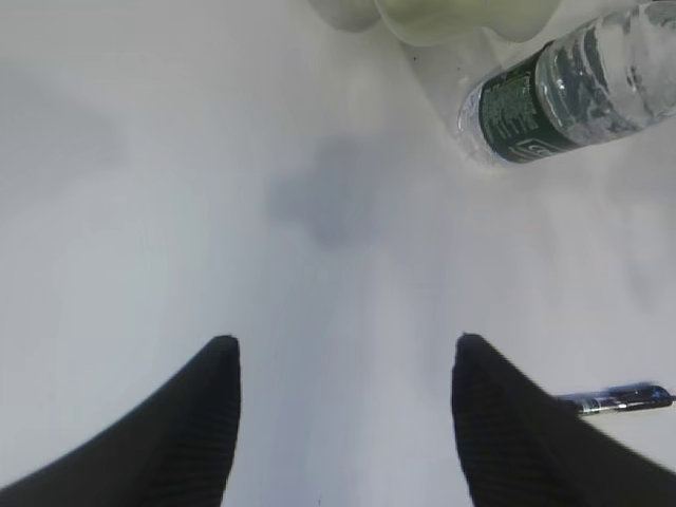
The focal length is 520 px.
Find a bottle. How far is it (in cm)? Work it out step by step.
Pixel: (599, 83)
Edges: (557, 39), (590, 144)
Apparent size = sqrt((590 - 557)^2 + (144 - 39)^2) = 110 px
True size: about 5.6 cm
Depth = focal length * true size / apparent size = 520 * 5.6 / 110 = 26.5 cm
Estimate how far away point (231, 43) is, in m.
0.301
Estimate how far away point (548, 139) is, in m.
0.282
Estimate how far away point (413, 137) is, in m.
0.335
